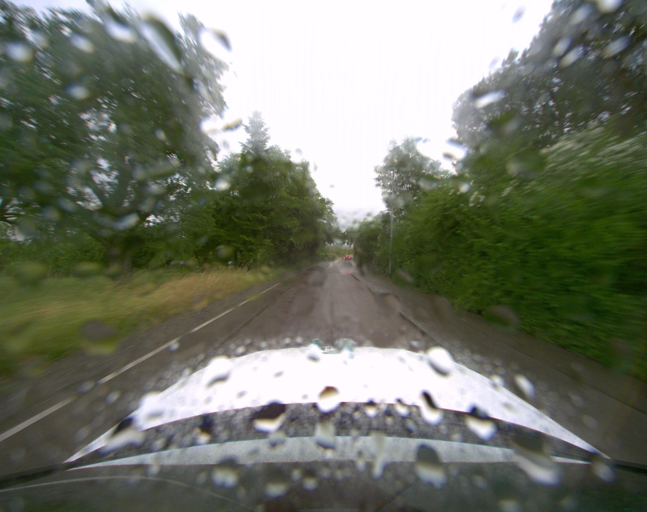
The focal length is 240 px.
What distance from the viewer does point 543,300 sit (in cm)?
397

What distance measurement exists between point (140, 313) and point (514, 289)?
7554 millimetres

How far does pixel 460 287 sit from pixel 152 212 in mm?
13186

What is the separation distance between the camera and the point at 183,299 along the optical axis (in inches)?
248

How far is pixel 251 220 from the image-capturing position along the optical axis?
15.9 meters

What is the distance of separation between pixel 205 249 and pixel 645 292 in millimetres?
18399

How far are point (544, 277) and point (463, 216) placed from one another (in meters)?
2.48

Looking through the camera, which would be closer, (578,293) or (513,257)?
(578,293)

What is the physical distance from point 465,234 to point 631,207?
3216 millimetres

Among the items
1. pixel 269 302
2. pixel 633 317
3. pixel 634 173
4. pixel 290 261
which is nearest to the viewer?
pixel 633 317

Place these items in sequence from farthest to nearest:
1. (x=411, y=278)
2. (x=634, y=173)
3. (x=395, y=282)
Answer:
1. (x=395, y=282)
2. (x=411, y=278)
3. (x=634, y=173)

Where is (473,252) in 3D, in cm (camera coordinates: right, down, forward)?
(362, -6, 603)

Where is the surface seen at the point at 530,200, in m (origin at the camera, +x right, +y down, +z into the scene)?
(3.87, -1.02, 4.63)

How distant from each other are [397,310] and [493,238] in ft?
8.85

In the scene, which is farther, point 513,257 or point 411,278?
point 411,278

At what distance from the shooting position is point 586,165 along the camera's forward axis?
12.7ft

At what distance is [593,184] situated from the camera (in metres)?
3.85

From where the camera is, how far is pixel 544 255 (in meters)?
4.01

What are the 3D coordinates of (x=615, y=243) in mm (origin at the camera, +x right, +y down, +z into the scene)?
(3734, -144, 3146)

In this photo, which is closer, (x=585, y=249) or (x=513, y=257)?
(x=585, y=249)

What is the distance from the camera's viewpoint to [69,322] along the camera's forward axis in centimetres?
395

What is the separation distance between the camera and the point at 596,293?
3.19m

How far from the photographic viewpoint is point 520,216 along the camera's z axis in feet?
14.6
